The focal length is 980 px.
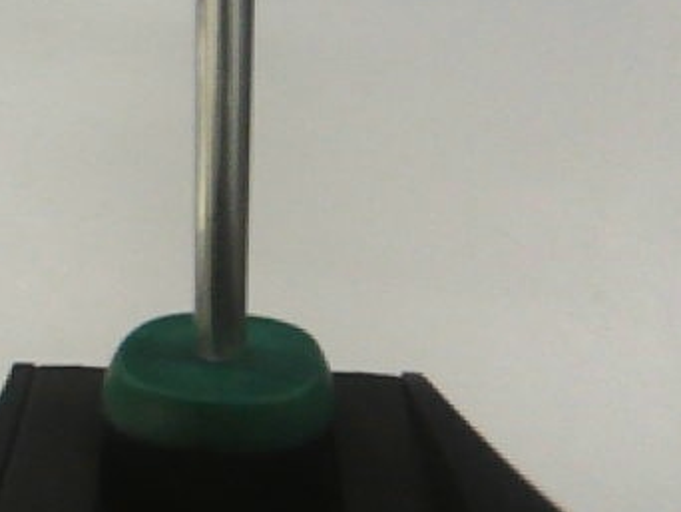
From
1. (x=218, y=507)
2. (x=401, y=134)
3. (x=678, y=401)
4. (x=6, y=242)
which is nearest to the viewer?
(x=218, y=507)

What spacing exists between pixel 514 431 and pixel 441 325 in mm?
72

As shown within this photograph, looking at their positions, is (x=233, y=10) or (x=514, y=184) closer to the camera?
(x=233, y=10)

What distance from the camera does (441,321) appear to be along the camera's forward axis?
0.586m

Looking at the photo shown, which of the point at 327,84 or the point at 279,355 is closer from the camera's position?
the point at 279,355

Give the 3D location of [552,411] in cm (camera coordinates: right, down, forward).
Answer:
(11.2, 8.2, 55.6)

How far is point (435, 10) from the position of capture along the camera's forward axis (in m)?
0.744

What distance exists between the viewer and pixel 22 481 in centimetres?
8.8

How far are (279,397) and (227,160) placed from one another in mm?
25

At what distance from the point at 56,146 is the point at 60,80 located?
0.216ft

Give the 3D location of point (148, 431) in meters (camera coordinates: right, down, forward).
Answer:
(-0.018, 0.017, 0.093)

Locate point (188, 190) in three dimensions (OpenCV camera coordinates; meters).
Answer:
(-0.099, -0.043, 0.640)

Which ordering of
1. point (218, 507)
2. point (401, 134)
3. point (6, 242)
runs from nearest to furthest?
point (218, 507), point (6, 242), point (401, 134)

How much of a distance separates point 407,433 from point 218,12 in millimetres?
46

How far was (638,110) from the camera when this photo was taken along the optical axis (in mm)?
689

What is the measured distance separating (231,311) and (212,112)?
0.020 m

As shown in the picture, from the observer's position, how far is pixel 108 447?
9.3cm

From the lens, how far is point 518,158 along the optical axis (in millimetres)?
661

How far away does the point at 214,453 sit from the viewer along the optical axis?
0.093 metres

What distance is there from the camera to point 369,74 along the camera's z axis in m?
0.704

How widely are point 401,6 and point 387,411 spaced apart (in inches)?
26.60

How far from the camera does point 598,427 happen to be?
55.1 centimetres

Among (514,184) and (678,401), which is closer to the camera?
(678,401)
